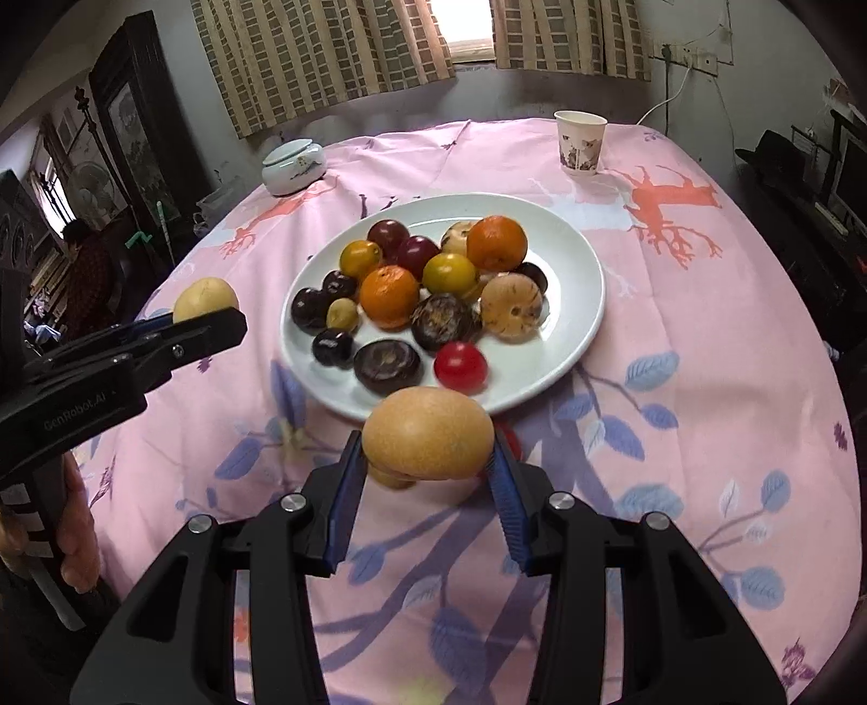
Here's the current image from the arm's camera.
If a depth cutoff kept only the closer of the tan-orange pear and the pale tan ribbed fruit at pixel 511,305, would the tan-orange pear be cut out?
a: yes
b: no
b
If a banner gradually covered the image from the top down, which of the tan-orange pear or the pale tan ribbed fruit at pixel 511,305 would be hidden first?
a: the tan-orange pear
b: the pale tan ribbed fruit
b
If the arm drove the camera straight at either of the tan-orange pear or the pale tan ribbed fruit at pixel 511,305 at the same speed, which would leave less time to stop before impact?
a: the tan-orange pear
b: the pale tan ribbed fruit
a
